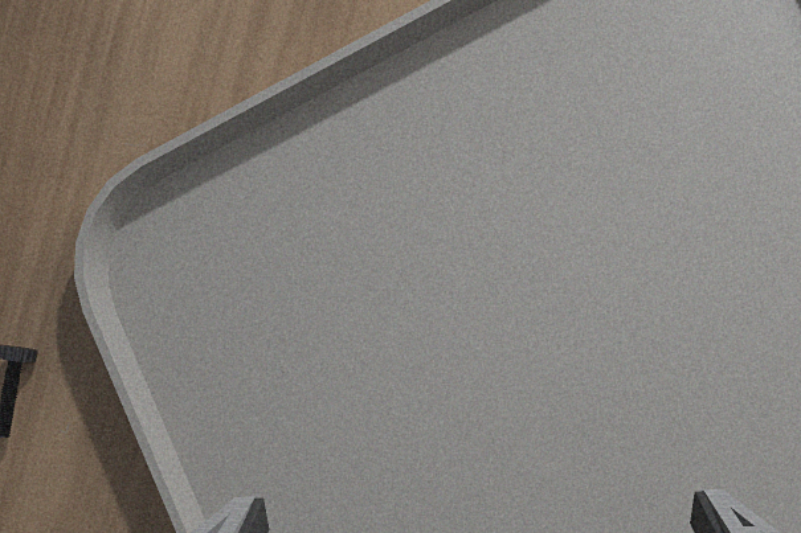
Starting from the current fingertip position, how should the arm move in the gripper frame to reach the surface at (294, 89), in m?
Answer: left by 0.070, then up by 0.061, then forward by 0.179
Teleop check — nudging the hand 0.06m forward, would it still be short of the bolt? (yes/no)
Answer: yes
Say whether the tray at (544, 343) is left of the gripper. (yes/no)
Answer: no
